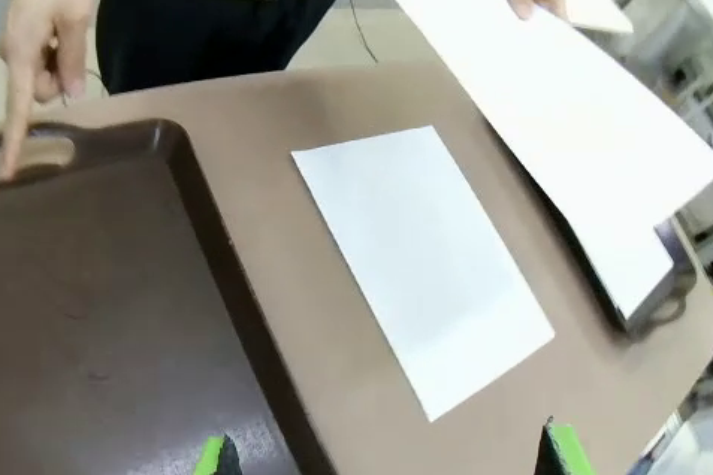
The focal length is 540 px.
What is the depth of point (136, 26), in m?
0.623
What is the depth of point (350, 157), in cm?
56.8
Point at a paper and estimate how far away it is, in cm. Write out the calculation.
Location: (450, 297)
Edge pixels: (366, 139), (493, 380)
Size in the image = sqrt((493 - 366)**2 + (380 - 139)**2) = 272 px
Real size ~ 29.5 cm
Distance = focal length * real size / size in the image = 540 * 29.5 / 272 = 58.6 cm
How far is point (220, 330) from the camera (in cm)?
42.1
